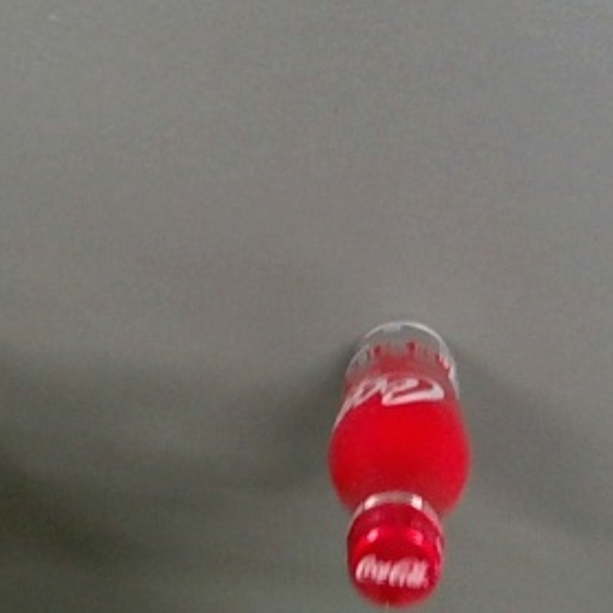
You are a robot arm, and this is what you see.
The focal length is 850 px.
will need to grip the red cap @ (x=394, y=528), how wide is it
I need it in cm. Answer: Maybe 2.7 cm.
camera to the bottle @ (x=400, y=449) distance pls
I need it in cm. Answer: Approximately 28.4 cm.
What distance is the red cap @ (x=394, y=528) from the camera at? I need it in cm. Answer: 24.0 cm from the camera.
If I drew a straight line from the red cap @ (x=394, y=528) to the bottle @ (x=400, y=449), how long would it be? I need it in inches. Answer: 1.8 in
